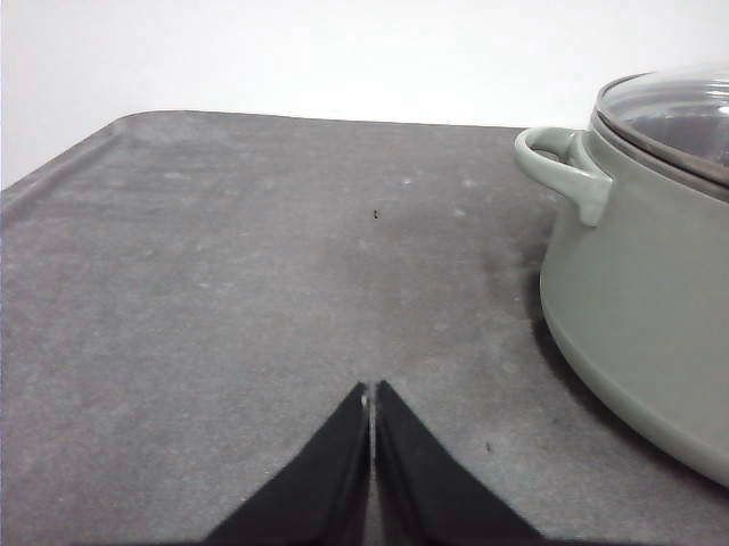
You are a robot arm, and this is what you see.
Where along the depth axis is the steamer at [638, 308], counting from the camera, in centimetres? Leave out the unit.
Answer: 22.7
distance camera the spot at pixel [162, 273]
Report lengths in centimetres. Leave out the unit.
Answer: 38.2
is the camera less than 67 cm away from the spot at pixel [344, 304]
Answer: Yep
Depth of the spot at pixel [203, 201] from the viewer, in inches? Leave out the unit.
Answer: 19.2
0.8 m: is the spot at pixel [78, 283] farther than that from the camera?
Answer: Nope
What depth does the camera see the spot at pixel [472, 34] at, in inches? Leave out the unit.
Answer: 26.3
